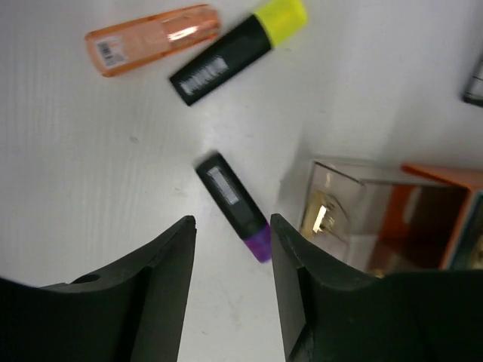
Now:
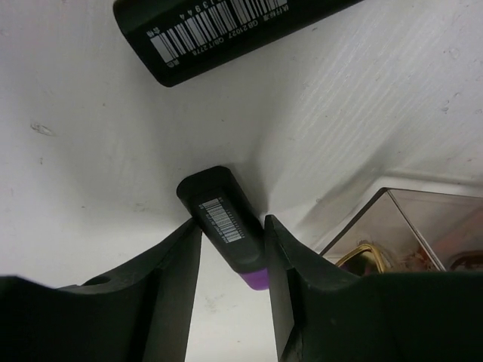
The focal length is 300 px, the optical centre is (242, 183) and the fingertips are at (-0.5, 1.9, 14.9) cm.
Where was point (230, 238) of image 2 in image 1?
[230, 199]
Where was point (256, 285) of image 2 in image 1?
[257, 254]
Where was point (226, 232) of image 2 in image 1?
[227, 195]
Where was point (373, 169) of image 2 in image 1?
[305, 153]
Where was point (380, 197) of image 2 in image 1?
[317, 167]
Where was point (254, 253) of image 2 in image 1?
[250, 215]
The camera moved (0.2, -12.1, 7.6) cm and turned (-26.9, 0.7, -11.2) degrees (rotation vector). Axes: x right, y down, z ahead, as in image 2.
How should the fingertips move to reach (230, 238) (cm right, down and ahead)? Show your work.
Same point in image 1: (230, 199)
Lens distortion: small
Corrected for the turn = (230, 199) rotated by (26.9, -0.7, 11.2) degrees = (237, 48)
Shift in y = 48 - 238 = -190 px
Pixels from centre = 48 - 183 = -135 px
Depth = (focal length * move down - pixels from centre * move ahead) / shift = (300 * (-12.1) - (-135) * 7.6) / (-190) = (-3630 - (-1026)) / (-190) = -2604 / (-190) = 13.7 cm
Right of the camera = (x - centre x) * depth / focal length = (230 - 242) * 13.7 / 300 = -0.5 cm
Down from the camera = (y - centre y) * depth / focal length = (238 - 183) * 13.7 / 300 = 2.5 cm
From the fingertips = (right, down, depth) - fingertips = (-0.5, 2.5, 13.7) - (-0.5, 1.9, 14.9) = (0.0, 0.6, -1.2) cm
Between the fingers? yes
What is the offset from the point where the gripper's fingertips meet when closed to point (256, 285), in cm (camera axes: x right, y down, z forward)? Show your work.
Same point in image 1: (257, 254)
Lens distortion: small
Corrected for the turn = (257, 254) rotated by (26.9, -0.7, 11.2) degrees = (253, 113)
Shift in y = 113 - 285 = -172 px
Pixels from centre = 113 - 183 = -70 px
Depth = (focal length * move down - pixels from centre * move ahead) / shift = (300 * (-12.1) - (-70) * 7.6) / (-172) = (-3630 - (-532)) / (-172) = -3098 / (-172) = 18.0 cm
Right of the camera = (x - centre x) * depth / focal length = (256 - 242) * 18.0 / 300 = 0.8 cm
Down from the camera = (y - centre y) * depth / focal length = (285 - 183) * 18.0 / 300 = 6.1 cm
From the fingertips = (right, down, depth) - fingertips = (0.8, 6.1, 18.0) - (-0.5, 1.9, 14.9) = (1.3, 4.2, 3.1) cm
Between the fingers? no
